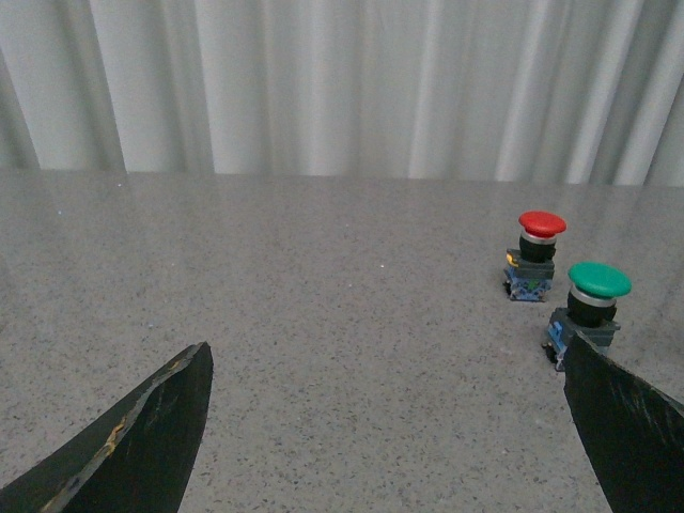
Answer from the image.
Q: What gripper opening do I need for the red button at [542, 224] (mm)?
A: 35 mm
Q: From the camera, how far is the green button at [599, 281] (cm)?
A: 27.2 cm
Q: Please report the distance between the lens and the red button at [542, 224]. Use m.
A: 0.349 m
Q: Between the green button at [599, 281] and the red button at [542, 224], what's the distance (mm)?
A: 88 mm
